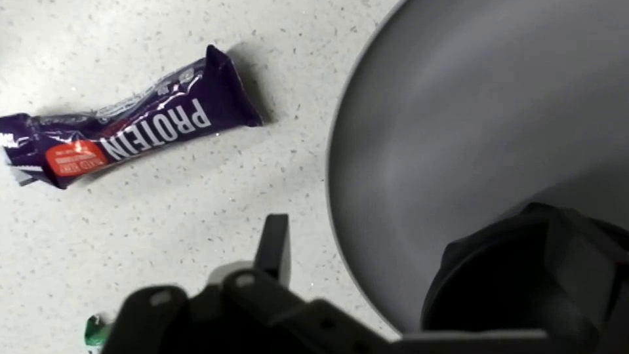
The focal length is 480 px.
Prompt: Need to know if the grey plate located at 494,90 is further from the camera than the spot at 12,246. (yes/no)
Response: no

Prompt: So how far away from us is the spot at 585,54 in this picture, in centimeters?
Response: 24.0 centimeters or so.

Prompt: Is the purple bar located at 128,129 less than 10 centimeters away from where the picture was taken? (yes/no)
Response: no

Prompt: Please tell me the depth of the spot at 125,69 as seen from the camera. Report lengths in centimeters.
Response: Estimated at 27.4 centimeters.

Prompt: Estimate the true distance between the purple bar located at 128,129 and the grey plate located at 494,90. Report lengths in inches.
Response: Roughly 7.7 inches.

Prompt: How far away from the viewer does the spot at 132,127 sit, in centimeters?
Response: Around 25.3 centimeters.

